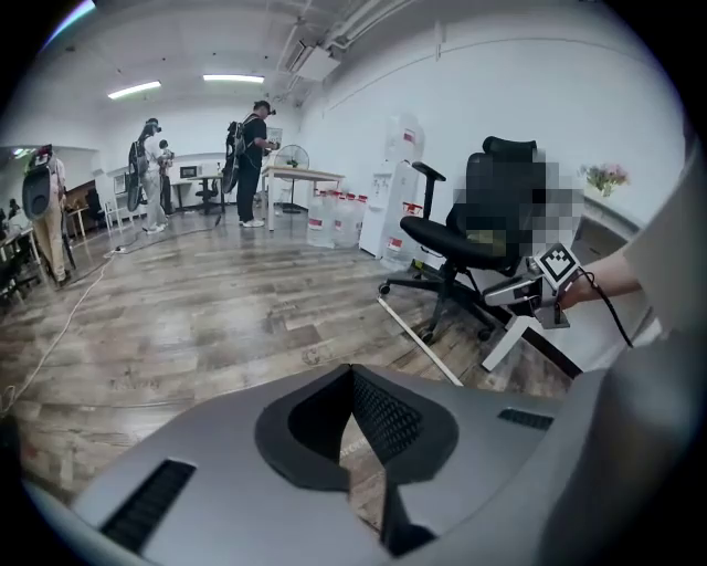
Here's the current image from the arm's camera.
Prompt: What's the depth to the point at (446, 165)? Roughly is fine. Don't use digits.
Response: One hundred seven centimetres

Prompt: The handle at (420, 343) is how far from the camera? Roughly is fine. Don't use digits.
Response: Sixty-eight centimetres

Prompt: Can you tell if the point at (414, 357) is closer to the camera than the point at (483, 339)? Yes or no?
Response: Yes

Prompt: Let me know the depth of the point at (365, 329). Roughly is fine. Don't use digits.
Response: Seventy-one centimetres

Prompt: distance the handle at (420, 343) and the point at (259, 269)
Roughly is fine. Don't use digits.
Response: One hundred five centimetres

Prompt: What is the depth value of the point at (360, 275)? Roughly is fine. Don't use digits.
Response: One hundred eighteen centimetres

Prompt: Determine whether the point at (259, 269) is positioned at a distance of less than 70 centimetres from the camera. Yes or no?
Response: No

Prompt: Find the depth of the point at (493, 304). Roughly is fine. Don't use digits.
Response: Twenty-seven centimetres

